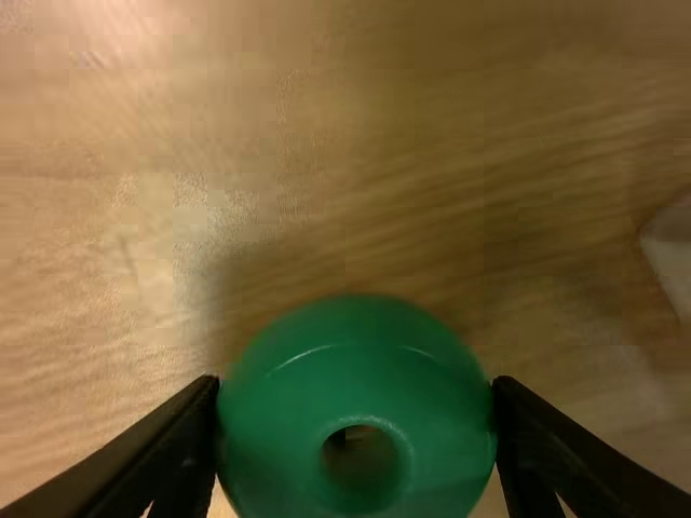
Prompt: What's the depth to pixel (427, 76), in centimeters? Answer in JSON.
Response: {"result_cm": 9.0}

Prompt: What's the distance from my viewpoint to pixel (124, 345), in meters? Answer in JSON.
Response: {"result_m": 0.102}

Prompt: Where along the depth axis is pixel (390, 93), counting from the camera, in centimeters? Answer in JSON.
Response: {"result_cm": 9.0}

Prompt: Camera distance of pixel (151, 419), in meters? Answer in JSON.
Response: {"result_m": 0.070}

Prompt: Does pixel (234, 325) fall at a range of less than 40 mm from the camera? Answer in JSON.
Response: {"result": false}

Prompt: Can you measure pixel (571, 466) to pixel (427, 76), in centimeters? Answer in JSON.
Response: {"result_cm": 7.6}

